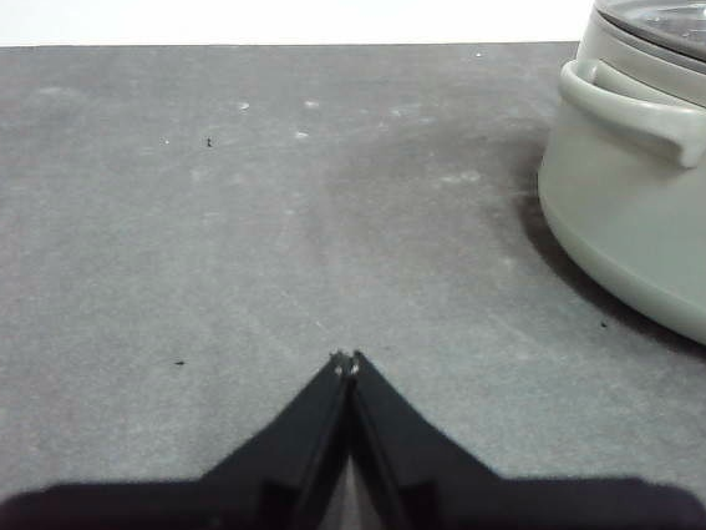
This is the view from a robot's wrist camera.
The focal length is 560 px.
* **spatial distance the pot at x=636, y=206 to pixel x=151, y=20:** 23.2 in
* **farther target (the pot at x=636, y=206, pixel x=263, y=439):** The pot at x=636, y=206
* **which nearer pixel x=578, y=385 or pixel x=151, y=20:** Pixel x=578, y=385
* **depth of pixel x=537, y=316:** 12.1 in
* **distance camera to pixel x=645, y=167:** 10.0 in
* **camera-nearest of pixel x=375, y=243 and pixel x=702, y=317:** Pixel x=702, y=317
